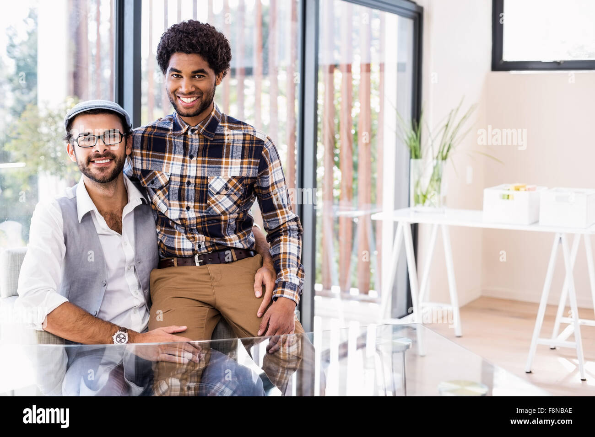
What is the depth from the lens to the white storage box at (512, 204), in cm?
320.9
